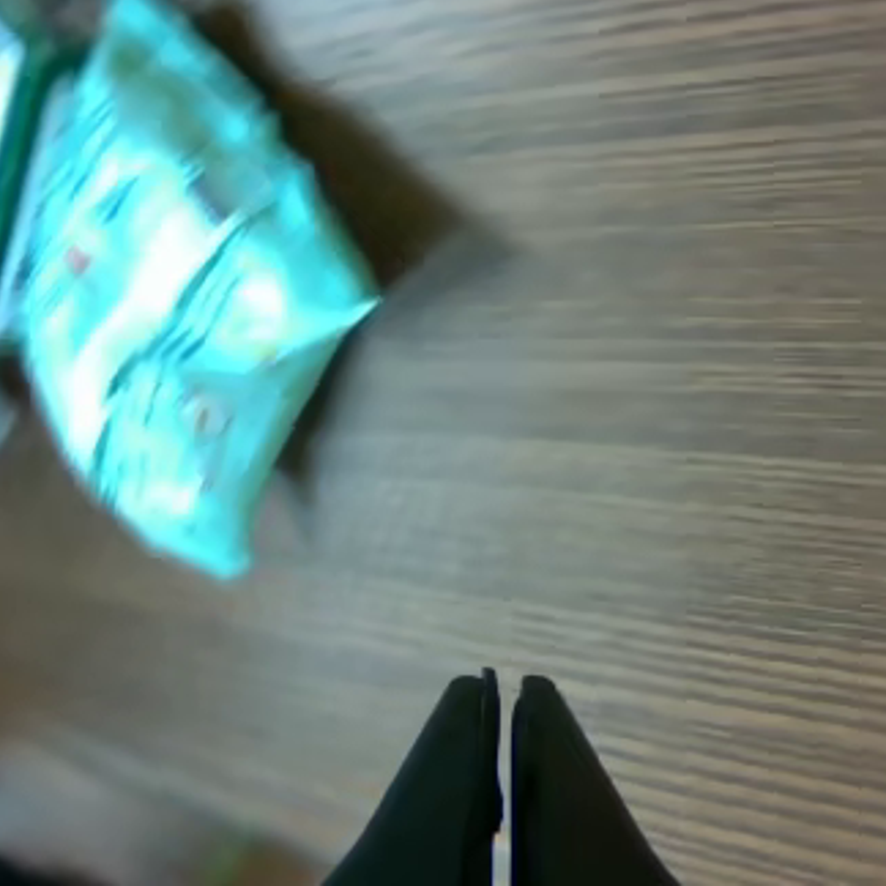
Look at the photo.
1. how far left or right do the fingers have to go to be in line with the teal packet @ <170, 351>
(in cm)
left: 7.2cm
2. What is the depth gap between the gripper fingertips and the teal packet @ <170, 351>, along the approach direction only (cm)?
approx. 10.5cm
